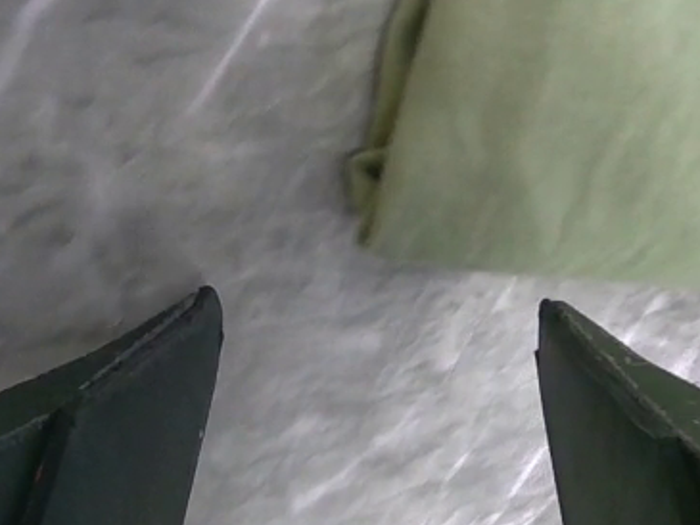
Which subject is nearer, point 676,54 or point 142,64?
point 142,64

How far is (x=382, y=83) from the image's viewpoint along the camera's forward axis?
0.496 feet

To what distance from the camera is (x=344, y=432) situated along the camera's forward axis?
0.194m

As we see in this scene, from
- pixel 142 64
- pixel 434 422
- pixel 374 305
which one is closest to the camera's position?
pixel 142 64

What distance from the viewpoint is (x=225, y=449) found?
17.5 centimetres

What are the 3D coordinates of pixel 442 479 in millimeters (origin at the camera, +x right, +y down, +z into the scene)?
(28, 65, 227)

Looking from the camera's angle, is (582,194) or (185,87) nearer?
(185,87)

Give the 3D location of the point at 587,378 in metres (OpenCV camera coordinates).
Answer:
(0.035, 0.017, 0.109)

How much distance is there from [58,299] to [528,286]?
0.123m

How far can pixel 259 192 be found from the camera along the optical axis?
5.91 inches

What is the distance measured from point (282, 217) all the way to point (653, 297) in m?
0.149

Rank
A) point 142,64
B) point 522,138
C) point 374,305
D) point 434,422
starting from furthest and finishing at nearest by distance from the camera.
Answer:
point 434,422 > point 374,305 > point 522,138 > point 142,64

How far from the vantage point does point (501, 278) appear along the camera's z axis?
0.200m

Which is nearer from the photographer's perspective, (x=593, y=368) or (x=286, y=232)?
(x=593, y=368)

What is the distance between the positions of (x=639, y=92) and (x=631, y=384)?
0.285 ft

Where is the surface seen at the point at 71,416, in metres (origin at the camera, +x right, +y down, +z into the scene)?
(-0.032, 0.018, 0.089)

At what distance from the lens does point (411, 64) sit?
0.150 meters

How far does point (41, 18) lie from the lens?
11.6 centimetres

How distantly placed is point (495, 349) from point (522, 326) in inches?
0.42

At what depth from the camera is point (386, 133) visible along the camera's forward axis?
0.516 ft

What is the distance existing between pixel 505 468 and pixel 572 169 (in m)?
0.118

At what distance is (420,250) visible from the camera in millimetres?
165

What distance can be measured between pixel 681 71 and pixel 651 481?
0.380 ft
